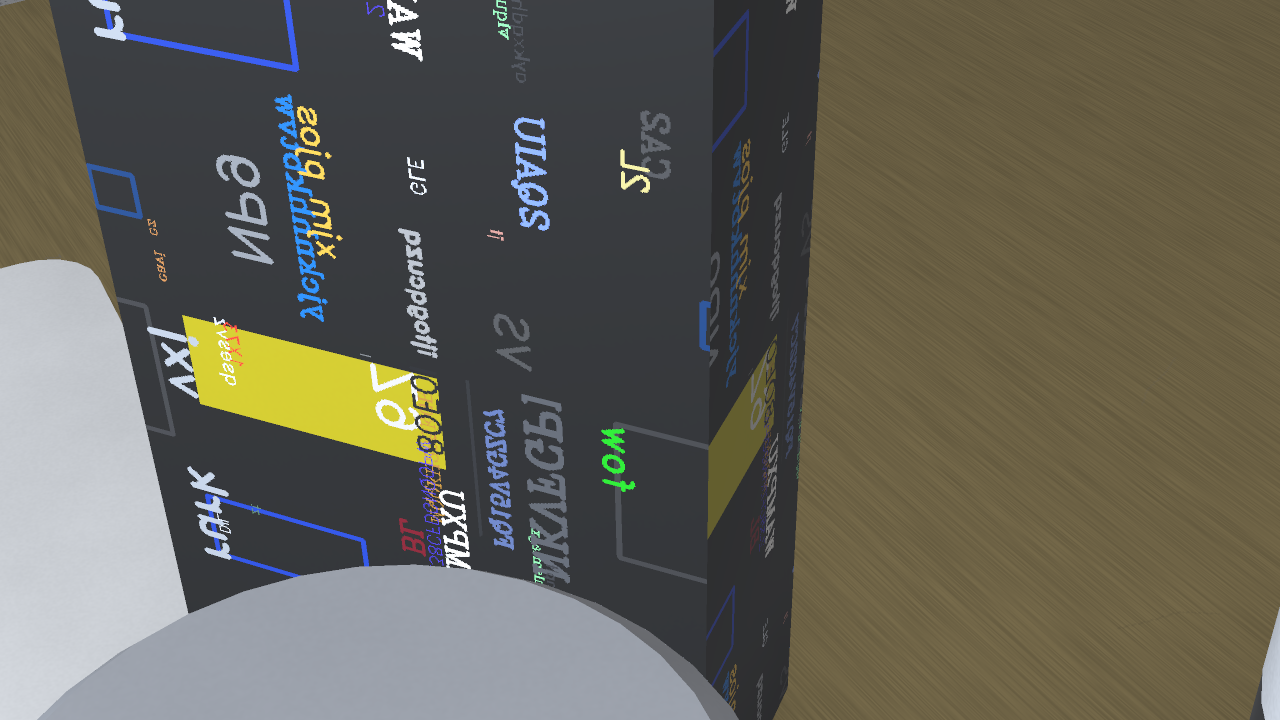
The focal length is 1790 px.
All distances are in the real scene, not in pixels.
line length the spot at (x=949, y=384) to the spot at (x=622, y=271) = 7.0 in
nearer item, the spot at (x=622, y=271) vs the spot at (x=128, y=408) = the spot at (x=622, y=271)
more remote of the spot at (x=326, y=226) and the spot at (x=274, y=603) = the spot at (x=326, y=226)
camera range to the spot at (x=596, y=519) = 9.8 in
